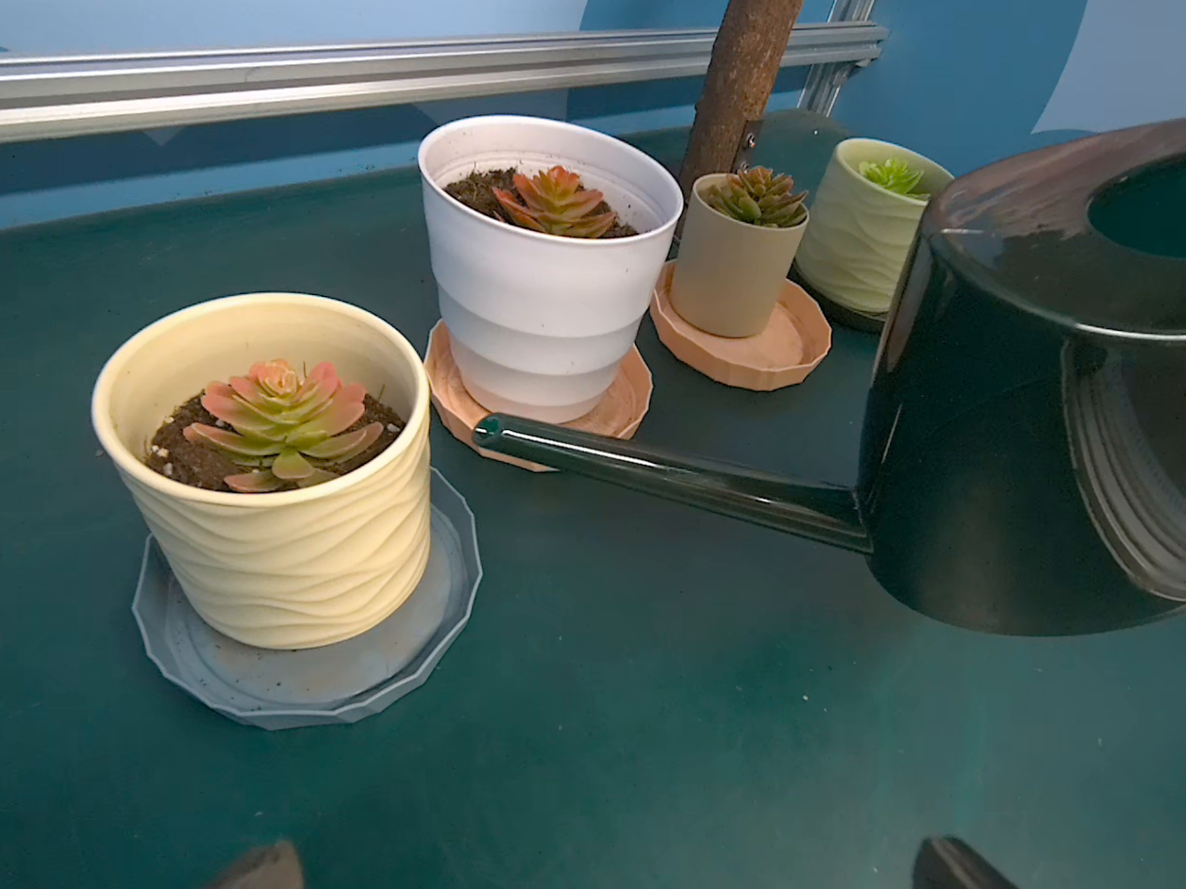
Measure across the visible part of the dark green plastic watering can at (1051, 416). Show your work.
Real size ~ 13.9 cm
Endpoints: (986, 167), (1107, 631)
Size in the image = sqrt((1107 - 986)**2 + (631 - 167)**2) = 480 px
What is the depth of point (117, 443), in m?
0.197
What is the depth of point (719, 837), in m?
0.252
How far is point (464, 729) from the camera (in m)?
0.258
